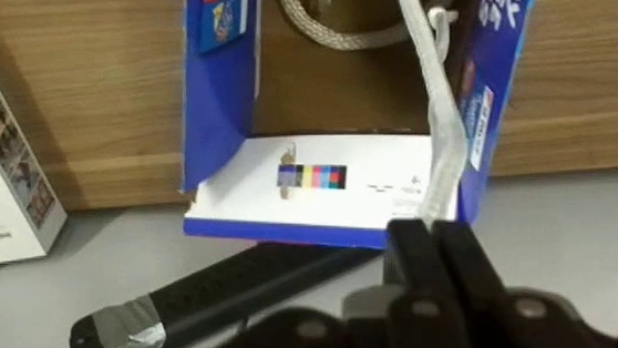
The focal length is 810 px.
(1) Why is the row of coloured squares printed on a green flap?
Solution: The flap with the coloured squares is white, not green.
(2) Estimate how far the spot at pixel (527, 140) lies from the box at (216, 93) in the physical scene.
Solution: Approximately 32.9 cm.
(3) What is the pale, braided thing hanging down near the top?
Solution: A rope or cord
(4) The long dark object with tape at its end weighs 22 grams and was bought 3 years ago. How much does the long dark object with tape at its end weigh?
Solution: It weighs 22 grams.
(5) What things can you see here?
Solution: There is an open blue box, a pale braided cord, part of a white box with pictures, a long black object with grey tape on it, and dark gripper fingers.
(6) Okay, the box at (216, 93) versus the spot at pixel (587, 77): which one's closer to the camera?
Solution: The box at (216, 93).
